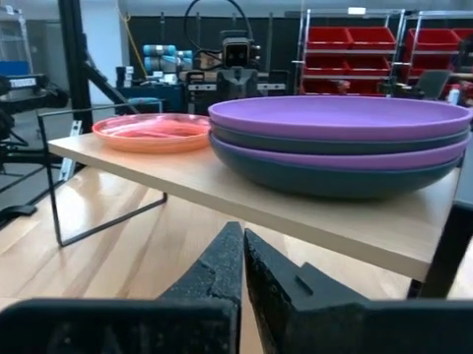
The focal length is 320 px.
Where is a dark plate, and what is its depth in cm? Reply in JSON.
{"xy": [287, 177], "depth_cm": 20.1}
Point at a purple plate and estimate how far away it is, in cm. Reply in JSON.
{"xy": [436, 156], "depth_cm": 18.3}
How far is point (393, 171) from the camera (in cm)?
18.2
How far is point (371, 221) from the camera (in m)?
0.18
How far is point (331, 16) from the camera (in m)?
3.28
